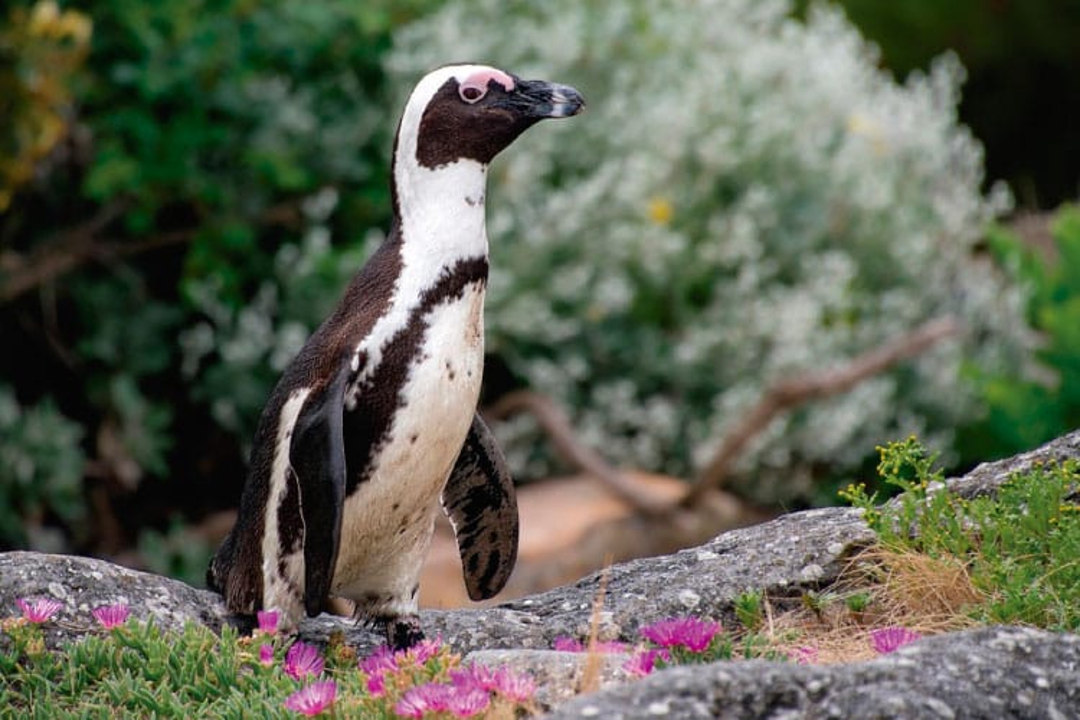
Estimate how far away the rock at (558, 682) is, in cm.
607.4
